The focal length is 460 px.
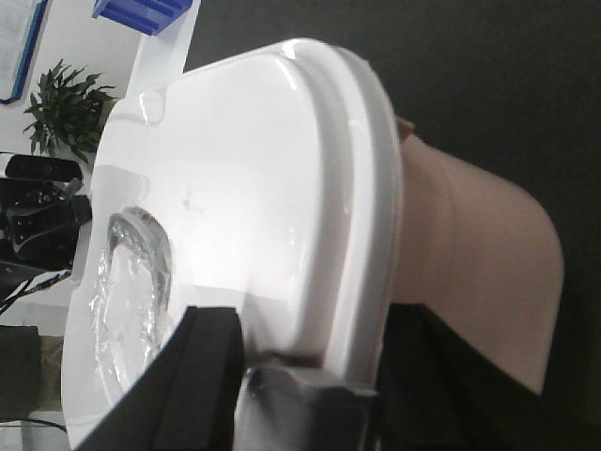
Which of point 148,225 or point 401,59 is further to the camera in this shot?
point 401,59

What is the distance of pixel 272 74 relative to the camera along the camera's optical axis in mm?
124

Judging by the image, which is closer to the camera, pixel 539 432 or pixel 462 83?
pixel 539 432

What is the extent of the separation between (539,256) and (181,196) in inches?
4.96

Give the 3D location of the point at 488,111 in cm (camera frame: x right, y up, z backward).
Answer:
(10.7, 5.6, -26.4)

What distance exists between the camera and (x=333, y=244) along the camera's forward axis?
9.6cm

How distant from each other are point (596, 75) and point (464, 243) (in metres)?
0.144

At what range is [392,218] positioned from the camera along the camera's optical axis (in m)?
0.093

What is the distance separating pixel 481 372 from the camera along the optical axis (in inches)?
3.15

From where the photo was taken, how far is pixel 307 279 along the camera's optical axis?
0.096 meters

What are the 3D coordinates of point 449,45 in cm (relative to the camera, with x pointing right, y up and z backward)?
(9.7, 10.7, -30.4)

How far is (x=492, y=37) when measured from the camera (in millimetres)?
276

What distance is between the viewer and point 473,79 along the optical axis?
28.0cm

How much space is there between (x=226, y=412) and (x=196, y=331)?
0.020 meters

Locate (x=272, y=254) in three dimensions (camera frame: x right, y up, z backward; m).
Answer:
(-0.006, -0.010, -0.109)

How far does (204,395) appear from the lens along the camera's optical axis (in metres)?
0.072

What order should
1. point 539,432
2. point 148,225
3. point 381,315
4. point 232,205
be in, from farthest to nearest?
point 148,225
point 232,205
point 381,315
point 539,432

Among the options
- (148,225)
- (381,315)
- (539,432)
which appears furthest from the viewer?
(148,225)

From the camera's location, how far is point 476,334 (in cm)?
14.8

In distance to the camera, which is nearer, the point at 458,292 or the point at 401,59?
the point at 458,292

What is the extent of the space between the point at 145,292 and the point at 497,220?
124 mm

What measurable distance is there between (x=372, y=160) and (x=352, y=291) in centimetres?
2.7

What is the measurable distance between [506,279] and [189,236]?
4.12 inches
